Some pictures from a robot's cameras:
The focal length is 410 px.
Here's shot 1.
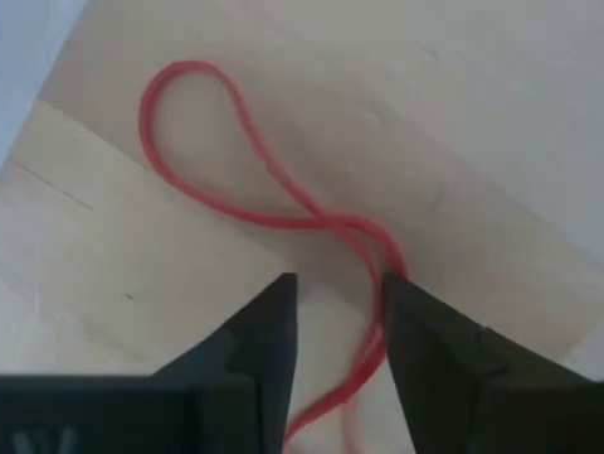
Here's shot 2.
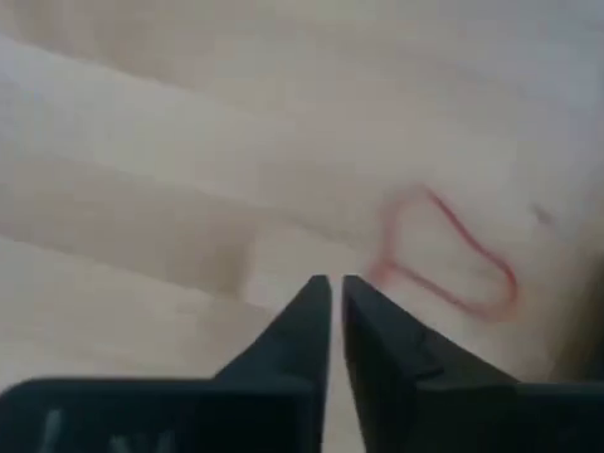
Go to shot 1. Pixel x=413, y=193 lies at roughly 4 in from the camera.
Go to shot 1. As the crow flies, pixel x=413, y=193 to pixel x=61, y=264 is 3 in.
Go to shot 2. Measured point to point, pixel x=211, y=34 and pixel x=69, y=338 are 7 in apart.
